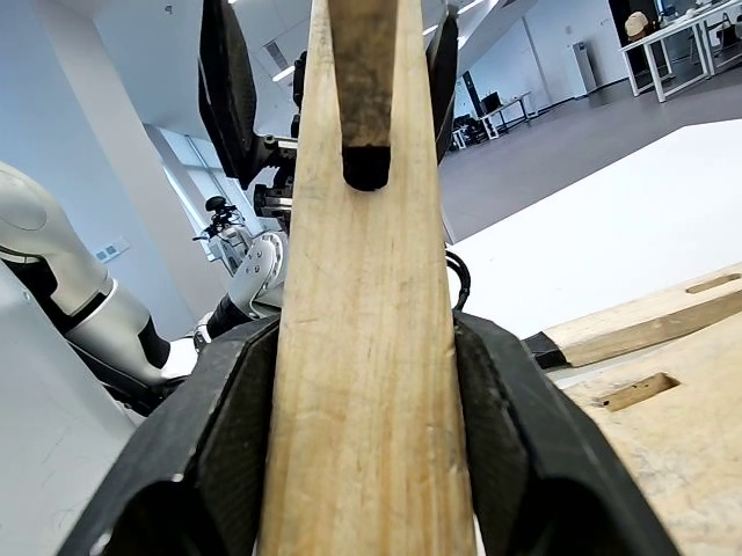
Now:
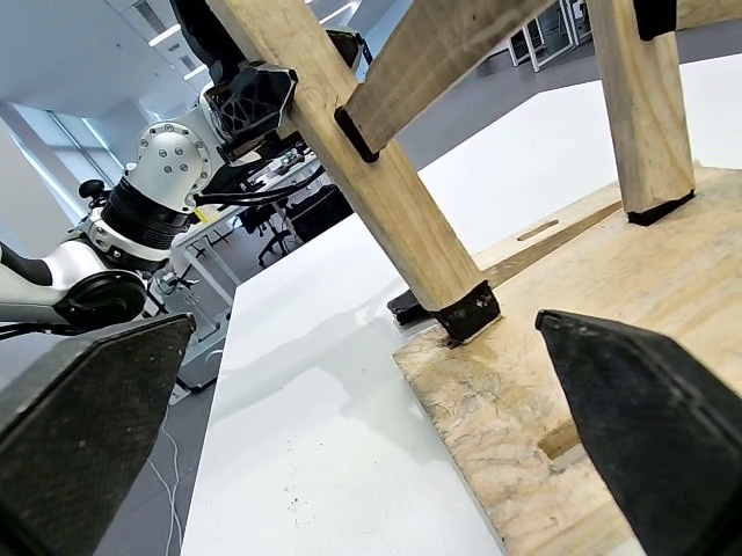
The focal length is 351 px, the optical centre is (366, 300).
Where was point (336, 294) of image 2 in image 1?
hidden
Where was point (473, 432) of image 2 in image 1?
hidden
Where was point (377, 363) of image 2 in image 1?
hidden
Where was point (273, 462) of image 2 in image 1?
hidden
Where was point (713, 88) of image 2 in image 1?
out of view
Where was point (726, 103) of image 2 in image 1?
out of view
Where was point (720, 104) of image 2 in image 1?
out of view
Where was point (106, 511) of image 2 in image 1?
on the gripper
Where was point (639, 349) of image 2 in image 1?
on the gripper
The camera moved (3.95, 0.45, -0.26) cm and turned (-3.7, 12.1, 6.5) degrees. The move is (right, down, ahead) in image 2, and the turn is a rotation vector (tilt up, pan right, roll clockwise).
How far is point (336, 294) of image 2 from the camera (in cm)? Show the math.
Match in image 1: hidden, so can't triangulate
Depth ≈ 41.7 cm
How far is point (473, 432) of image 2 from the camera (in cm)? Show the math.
Match in image 1: hidden, so can't triangulate
Depth ≈ 16.4 cm
